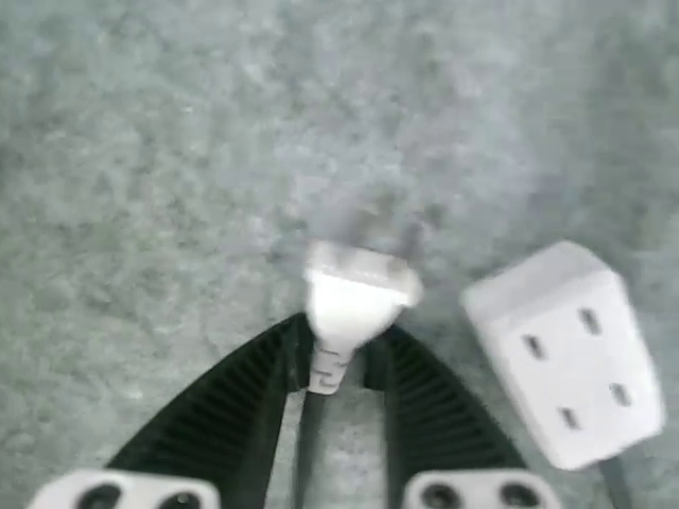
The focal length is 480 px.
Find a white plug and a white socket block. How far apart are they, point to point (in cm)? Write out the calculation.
White plug: pixel (355, 292), depth ≈ 10.3 cm
White socket block: pixel (568, 355), depth ≈ 10.1 cm
Gap across the image ≈ 4.6 cm
Depth gap = 10.3 - 10.1 = 0.2 cm
Straight-line distance = √(gap across the image² + depth gap²) = √(4.6² + 0.2²) = 4.6 cm
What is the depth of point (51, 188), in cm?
10.4
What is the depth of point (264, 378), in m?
0.103
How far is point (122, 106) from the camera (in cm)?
9.8
